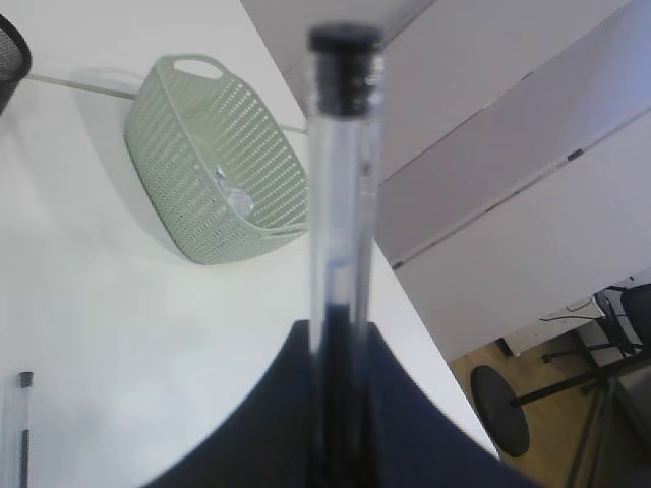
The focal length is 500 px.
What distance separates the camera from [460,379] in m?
2.256

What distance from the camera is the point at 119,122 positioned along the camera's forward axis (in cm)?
53.2

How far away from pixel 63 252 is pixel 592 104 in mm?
1544

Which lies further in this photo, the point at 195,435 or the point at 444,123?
the point at 444,123

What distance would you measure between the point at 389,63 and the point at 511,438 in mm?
1707

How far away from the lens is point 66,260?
0.401 metres

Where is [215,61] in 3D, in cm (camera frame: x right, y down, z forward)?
(-12.0, -17.9, 54.2)

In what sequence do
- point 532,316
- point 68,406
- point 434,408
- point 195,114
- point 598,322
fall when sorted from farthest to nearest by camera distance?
point 598,322 > point 532,316 > point 195,114 > point 68,406 > point 434,408

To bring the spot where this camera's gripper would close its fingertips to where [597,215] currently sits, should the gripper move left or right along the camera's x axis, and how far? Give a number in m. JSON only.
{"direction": "right", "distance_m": 0.796}

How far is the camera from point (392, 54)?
6.134 ft

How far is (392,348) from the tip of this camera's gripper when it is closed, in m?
0.569

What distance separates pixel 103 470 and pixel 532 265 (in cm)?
151.5

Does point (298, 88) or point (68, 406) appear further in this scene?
point (298, 88)

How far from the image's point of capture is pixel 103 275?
16.45 inches

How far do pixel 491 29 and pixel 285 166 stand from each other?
56.19 inches

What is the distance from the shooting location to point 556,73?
1649 millimetres

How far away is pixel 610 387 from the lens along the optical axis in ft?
10.514

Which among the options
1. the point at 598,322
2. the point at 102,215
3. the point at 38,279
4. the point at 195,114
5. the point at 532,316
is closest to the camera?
the point at 38,279

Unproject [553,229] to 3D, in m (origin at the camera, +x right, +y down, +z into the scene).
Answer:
(0.702, 0.006, 1.555)

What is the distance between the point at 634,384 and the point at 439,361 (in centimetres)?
315.9

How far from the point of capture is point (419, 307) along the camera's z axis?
72.68 inches

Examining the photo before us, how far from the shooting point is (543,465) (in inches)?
92.54

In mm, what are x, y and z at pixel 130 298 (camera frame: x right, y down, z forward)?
(-165, 60, 424)

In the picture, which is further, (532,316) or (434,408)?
(532,316)

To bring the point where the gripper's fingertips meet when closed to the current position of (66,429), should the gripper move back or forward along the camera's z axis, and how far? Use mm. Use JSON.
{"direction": "forward", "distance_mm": 213}

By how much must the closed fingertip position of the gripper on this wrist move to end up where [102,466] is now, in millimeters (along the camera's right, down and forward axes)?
(-152, 128, 216)

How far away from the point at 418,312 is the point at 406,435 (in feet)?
6.007
